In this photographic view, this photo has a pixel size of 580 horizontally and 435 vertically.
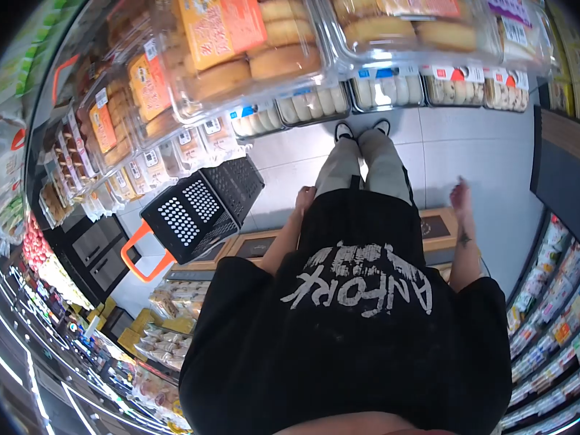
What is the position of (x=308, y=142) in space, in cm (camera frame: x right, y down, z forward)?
(10.5, -42.7, 122.3)

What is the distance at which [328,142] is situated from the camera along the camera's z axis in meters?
1.20

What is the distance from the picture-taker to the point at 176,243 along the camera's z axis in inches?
43.34

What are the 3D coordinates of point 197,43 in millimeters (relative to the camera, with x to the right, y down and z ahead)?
(-82, -153, 137)

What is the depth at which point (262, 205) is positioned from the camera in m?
1.46

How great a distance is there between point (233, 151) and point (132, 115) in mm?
387

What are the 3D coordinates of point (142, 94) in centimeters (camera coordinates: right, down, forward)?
(-21.2, -18.0, 23.2)

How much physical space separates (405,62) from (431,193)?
3.482ft

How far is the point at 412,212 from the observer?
494mm

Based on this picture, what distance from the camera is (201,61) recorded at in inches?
5.80

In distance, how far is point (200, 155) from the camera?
2.085 ft

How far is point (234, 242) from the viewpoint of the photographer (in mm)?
1465

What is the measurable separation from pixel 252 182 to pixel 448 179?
1.15m

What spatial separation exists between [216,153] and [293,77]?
0.53 meters

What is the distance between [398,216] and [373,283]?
0.27 m

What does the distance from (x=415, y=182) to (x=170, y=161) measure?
4.028ft

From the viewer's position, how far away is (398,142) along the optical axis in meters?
1.04

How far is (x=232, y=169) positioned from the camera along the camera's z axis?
113.4cm
